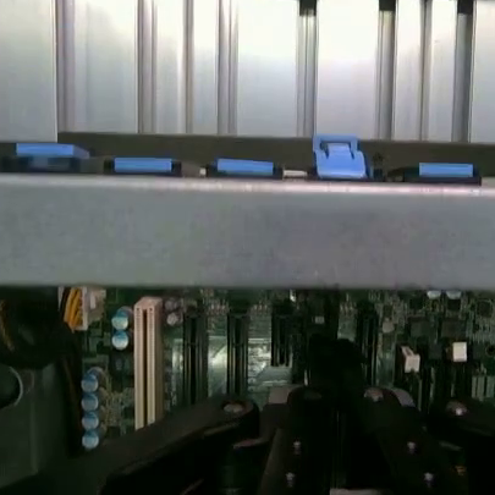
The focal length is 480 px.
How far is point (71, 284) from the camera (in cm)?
7.4
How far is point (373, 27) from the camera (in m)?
0.24
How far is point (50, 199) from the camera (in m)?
0.07
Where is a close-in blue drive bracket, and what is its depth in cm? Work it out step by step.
Pixel: (340, 159)
Edges: (315, 157), (364, 157)
Size in the image = 364 - 315 = 49 px
Real size ≈ 1.1 cm
Depth = focal length * real size / size in the image = 480 * 1.1 / 49 = 10.8 cm
